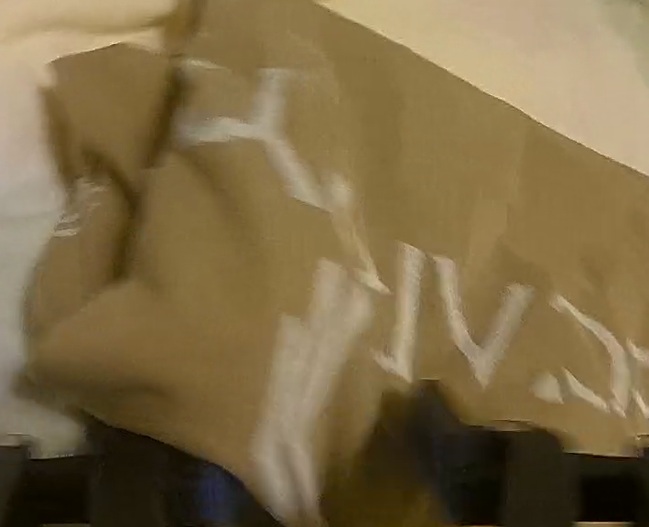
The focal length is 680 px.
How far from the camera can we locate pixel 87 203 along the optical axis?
15.6 centimetres

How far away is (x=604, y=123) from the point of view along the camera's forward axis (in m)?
0.43

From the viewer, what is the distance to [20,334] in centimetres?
13.7

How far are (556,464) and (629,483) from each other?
0.01 m

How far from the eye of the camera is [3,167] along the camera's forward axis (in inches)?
6.28

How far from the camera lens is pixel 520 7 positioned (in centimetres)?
47.2

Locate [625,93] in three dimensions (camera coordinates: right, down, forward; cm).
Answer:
(23.9, -13.3, 49.3)

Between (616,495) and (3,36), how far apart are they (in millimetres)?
200

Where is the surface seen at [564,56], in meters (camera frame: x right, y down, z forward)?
(0.176, -0.151, 0.463)

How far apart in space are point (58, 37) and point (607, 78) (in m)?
0.43

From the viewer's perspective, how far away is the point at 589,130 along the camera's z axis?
1.329 ft

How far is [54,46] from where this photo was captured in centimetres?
19.6

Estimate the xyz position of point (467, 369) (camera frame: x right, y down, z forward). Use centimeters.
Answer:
(3.7, 2.8, 17.4)

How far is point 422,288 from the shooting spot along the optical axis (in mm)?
180

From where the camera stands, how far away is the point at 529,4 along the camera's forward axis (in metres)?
0.48

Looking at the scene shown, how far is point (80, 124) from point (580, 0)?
21.53 inches
